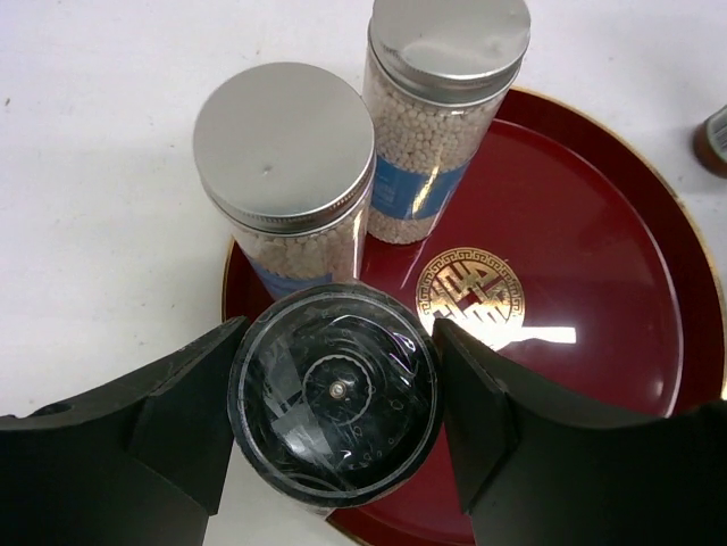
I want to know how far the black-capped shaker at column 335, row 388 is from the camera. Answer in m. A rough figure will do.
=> 0.13 metres
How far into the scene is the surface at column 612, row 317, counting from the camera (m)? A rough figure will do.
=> 0.29 metres
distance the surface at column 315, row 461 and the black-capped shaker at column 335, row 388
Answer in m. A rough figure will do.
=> 0.02 metres
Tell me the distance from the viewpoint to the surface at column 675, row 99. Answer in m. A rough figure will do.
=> 0.34 metres
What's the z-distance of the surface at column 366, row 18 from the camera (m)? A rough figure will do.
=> 0.35 metres
